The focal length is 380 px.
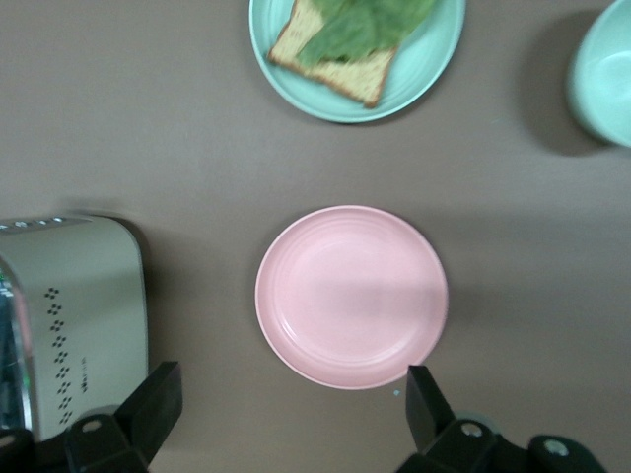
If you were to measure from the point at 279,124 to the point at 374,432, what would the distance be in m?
0.365

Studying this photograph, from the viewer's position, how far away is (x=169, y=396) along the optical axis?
5.47 inches

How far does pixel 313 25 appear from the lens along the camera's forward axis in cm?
35.8

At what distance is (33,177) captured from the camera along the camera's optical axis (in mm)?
434

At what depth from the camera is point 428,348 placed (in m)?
0.405

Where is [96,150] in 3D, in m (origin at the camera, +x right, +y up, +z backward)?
(-0.248, 0.101, -0.423)

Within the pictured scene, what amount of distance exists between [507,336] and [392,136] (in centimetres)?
24.8

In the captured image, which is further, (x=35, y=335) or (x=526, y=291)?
(x=526, y=291)

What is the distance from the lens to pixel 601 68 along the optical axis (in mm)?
354

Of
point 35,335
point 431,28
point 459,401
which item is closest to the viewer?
point 35,335

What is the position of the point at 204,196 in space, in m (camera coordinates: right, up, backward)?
(-0.125, 0.049, -0.421)

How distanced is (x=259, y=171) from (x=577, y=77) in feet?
1.010

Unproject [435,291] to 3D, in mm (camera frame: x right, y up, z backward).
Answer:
(123, -53, -402)

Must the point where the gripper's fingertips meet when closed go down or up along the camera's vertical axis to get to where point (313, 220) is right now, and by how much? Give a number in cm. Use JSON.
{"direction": "up", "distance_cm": 8.4}

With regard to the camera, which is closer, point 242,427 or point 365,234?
point 365,234

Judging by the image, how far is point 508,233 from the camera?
396 mm

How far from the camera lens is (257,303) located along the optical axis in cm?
41.5

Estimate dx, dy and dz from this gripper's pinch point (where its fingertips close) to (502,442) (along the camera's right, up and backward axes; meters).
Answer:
(0.061, 0.006, 0.060)

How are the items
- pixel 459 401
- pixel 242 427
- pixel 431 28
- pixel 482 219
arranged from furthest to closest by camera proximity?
pixel 242 427
pixel 459 401
pixel 482 219
pixel 431 28

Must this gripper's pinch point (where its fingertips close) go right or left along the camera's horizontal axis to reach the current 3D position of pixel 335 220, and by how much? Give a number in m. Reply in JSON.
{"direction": "right", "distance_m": 0.028}

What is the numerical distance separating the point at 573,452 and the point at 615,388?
42.2 centimetres

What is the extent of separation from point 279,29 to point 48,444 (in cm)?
38.3

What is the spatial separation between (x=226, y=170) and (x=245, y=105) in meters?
0.071

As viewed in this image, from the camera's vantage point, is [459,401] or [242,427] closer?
[459,401]

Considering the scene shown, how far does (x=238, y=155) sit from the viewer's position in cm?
41.0

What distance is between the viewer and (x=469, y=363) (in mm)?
421

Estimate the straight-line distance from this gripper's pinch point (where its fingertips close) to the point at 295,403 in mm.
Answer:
313
